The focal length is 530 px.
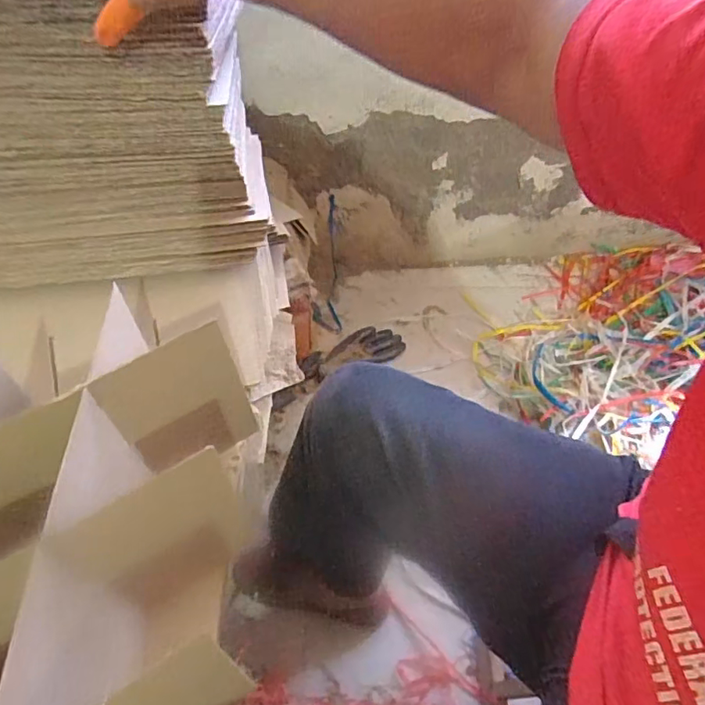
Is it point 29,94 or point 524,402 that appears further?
point 524,402

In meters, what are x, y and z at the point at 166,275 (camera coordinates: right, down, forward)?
(-0.219, -0.091, 0.619)

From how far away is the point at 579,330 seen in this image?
1116 millimetres

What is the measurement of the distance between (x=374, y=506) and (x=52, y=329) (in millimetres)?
427

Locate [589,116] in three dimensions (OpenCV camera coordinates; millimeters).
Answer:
(120, -120, 267)

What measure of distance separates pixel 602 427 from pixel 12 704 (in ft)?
2.935

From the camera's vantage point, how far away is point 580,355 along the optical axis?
106.5cm

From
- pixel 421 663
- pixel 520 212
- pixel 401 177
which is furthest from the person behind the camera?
pixel 520 212

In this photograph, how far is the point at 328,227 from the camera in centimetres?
118.5

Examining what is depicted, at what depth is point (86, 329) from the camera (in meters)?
0.621

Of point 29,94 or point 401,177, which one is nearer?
point 29,94

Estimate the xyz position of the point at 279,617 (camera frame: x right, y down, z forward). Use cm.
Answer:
(-11.3, 40.9, 81.3)

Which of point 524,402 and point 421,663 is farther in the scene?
point 524,402

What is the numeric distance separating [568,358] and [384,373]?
0.681 meters

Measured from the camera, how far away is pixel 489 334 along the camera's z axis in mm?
1119

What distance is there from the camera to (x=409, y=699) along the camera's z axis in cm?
75.0

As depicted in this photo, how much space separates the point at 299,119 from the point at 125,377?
2.413ft

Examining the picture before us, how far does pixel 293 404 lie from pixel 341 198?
45.6 cm

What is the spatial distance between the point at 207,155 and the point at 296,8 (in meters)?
0.226

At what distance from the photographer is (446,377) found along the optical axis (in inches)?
41.02

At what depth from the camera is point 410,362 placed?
1086 millimetres

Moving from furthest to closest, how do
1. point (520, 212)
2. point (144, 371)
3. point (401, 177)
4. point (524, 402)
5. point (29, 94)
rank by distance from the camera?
point (520, 212)
point (401, 177)
point (524, 402)
point (29, 94)
point (144, 371)

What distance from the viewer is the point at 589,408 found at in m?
0.955
